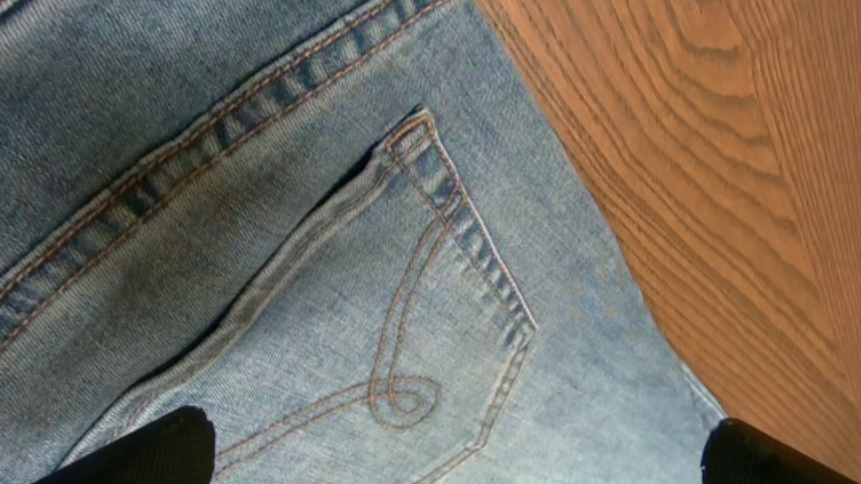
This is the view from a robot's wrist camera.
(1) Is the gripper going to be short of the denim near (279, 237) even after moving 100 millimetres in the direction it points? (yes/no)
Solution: No
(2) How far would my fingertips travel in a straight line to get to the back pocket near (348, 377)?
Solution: The gap is 10.5 centimetres.
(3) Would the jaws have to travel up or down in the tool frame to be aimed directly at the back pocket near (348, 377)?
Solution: The gripper should go down.
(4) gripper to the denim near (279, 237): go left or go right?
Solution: The answer is left.
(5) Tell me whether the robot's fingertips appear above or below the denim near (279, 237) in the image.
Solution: In the image, the robot's fingertips are below the denim near (279, 237).
